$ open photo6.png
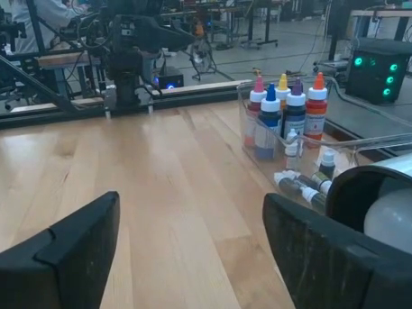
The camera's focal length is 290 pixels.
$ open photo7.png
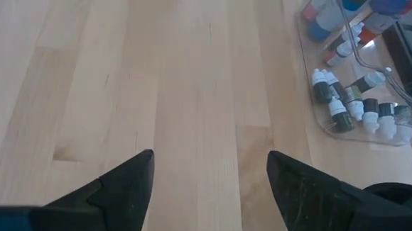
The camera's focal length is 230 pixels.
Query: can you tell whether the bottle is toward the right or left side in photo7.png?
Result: right
